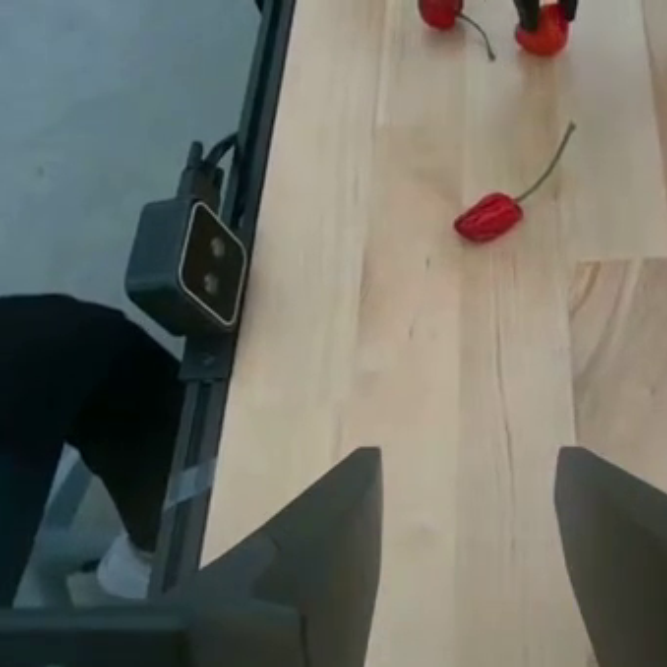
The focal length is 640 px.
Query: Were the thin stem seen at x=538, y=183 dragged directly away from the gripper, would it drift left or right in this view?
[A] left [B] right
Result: B
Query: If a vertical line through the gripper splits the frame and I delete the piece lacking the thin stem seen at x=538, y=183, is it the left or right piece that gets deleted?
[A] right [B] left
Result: B
